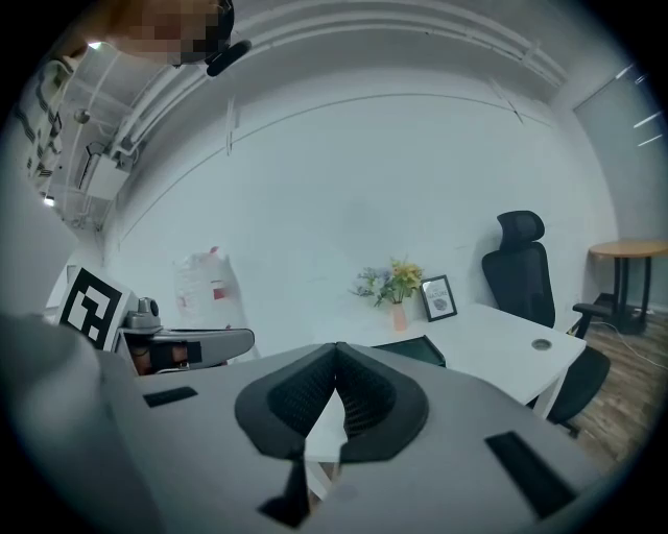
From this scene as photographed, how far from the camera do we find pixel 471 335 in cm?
43.8

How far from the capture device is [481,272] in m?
0.667

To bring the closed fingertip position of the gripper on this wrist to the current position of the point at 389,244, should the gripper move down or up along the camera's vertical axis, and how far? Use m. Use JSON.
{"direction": "up", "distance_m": 0.156}

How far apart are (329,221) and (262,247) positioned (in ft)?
1.303

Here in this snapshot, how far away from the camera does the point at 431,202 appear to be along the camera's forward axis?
70.8 cm

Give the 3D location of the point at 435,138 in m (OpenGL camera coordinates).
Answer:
(0.598, 0.760, -0.690)

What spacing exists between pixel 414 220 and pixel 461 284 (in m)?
0.413

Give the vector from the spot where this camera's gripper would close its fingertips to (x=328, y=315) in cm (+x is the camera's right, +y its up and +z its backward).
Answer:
(-2.8, -20.1, -67.5)

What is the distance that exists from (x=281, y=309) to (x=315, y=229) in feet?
1.521

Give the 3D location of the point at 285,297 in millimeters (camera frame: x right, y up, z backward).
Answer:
(-266, -172, -813)

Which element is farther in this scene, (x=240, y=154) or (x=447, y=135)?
(x=240, y=154)

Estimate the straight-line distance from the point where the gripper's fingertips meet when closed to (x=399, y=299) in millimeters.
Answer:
633

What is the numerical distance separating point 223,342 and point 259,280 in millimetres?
783

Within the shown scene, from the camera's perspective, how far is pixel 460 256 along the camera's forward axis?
2.255 ft

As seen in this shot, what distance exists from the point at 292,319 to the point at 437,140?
1.337m

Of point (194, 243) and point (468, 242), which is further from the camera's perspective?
point (194, 243)

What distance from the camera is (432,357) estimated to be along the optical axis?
1.082 feet

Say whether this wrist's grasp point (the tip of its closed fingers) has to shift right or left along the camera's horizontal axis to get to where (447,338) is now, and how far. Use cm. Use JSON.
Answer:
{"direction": "right", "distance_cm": 42.0}

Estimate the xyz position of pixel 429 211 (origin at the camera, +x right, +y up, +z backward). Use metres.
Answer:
(0.479, 0.277, -0.710)

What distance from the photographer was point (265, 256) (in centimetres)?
82.7

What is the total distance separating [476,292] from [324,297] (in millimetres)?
817

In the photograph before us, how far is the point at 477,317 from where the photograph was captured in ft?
1.738

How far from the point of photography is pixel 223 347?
0.119 meters

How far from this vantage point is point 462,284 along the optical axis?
685mm

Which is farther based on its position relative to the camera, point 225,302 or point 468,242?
point 225,302
